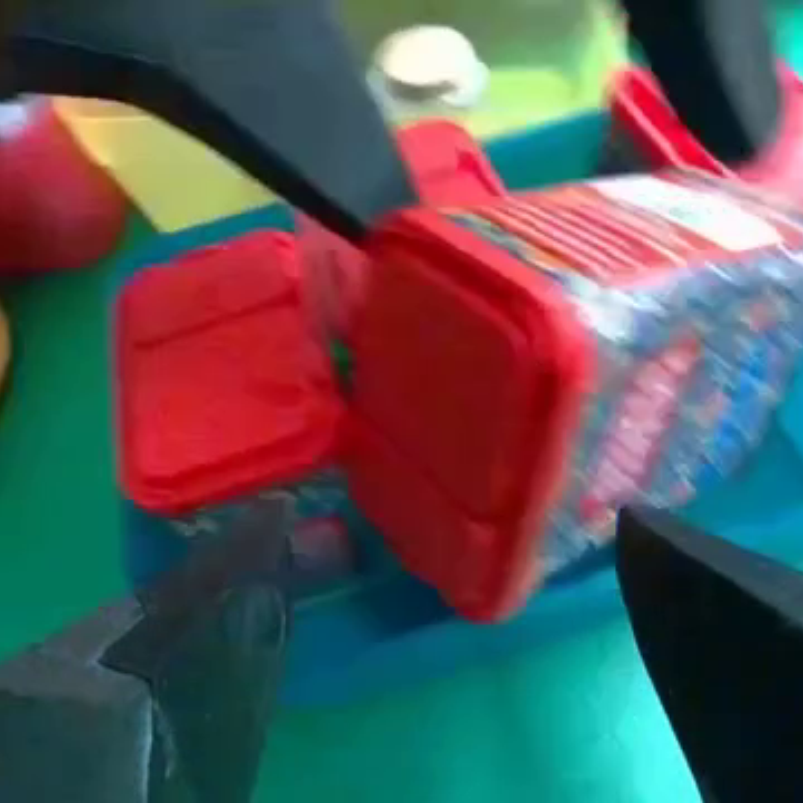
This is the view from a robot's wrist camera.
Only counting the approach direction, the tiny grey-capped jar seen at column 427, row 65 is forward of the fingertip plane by 160 mm.
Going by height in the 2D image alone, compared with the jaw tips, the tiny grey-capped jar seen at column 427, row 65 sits higher.
